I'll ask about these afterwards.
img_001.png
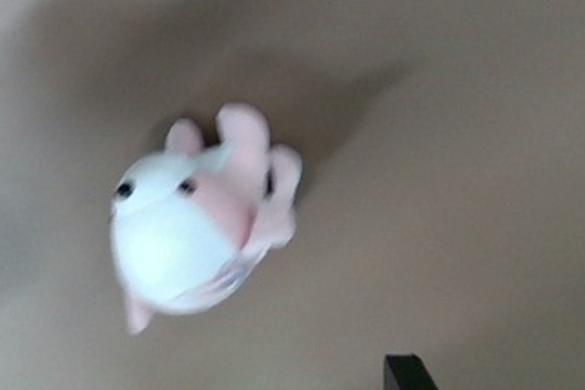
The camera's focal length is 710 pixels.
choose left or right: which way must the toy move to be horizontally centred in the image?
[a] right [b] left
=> [a]
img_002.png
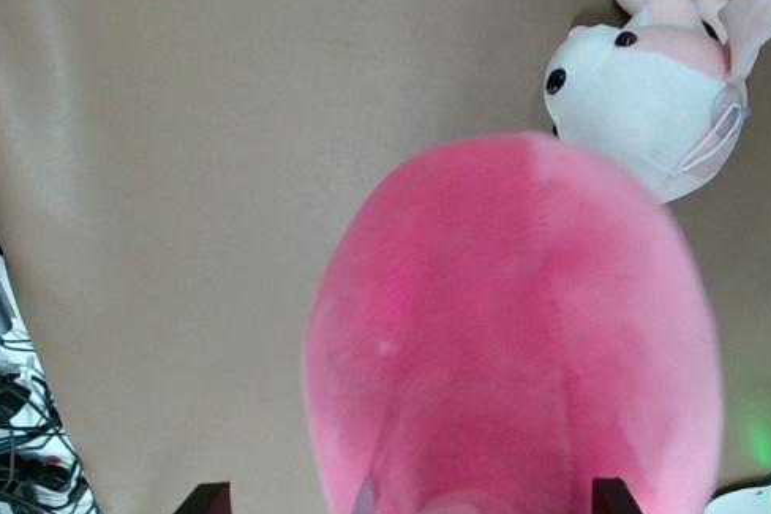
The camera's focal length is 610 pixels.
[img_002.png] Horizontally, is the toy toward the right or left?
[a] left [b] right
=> [b]
